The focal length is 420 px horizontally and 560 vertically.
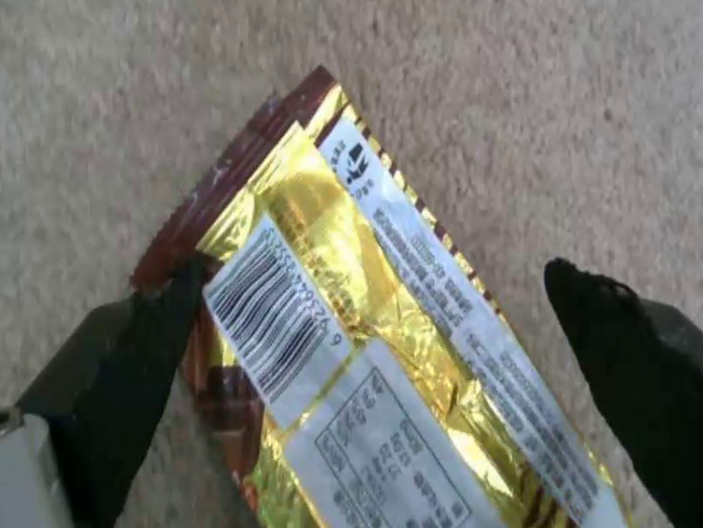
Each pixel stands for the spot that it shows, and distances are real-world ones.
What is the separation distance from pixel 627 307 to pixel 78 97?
0.139 meters

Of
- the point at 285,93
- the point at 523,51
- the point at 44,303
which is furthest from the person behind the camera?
the point at 523,51

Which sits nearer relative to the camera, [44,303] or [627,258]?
[44,303]

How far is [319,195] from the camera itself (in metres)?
0.111

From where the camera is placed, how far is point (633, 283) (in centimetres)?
14.0

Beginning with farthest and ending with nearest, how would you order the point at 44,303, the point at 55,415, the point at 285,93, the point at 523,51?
1. the point at 523,51
2. the point at 285,93
3. the point at 44,303
4. the point at 55,415

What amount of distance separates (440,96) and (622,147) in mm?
68

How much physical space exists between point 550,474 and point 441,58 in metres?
0.096

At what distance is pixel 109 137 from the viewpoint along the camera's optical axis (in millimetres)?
107

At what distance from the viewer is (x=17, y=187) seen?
0.330ft

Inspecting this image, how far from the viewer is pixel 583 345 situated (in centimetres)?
10.8

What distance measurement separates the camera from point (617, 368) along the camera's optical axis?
0.096 metres

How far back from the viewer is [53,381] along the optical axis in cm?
7.3

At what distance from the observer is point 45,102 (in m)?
0.105

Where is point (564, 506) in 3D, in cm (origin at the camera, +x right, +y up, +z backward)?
(5.3, -4.6, -10.5)

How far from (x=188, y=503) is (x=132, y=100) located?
79mm

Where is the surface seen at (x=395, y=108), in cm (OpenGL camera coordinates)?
(1.3, 3.5, -12.7)

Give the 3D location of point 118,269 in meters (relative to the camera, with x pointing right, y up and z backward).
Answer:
(-0.059, -0.001, -0.105)

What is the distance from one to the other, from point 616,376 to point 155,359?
0.341 ft

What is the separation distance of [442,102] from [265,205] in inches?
2.42

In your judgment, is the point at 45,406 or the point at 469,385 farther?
the point at 469,385

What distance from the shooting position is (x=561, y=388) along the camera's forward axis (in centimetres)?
12.8

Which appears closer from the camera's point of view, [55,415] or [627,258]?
[55,415]
